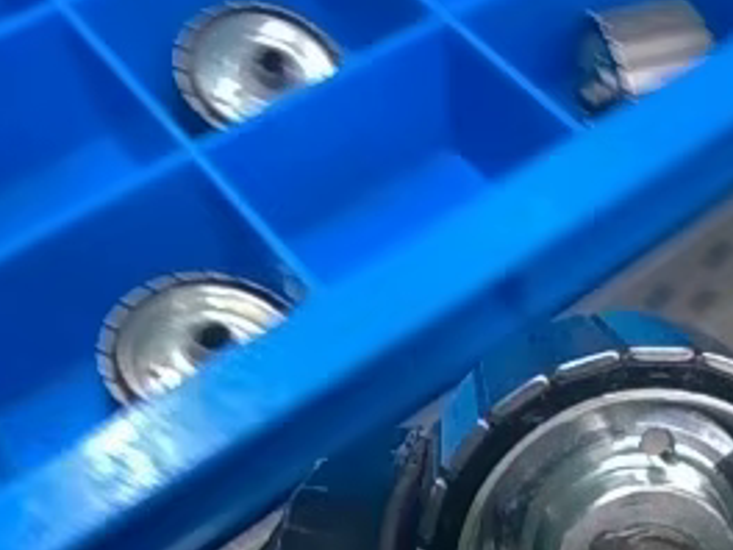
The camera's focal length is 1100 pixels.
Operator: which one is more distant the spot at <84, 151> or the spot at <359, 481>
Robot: spot at <84, 151>
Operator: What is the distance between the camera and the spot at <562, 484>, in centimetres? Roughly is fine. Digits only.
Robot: 8
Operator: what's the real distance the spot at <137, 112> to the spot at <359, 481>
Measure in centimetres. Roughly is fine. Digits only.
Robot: 16
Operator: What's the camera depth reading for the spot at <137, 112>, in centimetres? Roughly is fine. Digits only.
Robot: 23
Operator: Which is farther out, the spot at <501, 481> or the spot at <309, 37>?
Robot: spot at <309, 37>
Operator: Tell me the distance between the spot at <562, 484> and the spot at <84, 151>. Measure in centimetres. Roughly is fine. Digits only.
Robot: 20
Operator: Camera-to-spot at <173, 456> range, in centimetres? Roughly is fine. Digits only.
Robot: 15
